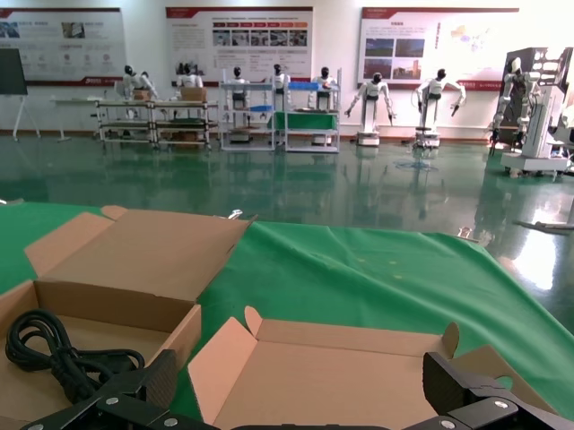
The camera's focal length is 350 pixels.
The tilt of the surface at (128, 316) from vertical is 7 degrees.
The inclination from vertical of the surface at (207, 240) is 83 degrees.
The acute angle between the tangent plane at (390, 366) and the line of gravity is 77 degrees.
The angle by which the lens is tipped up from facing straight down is 70 degrees.
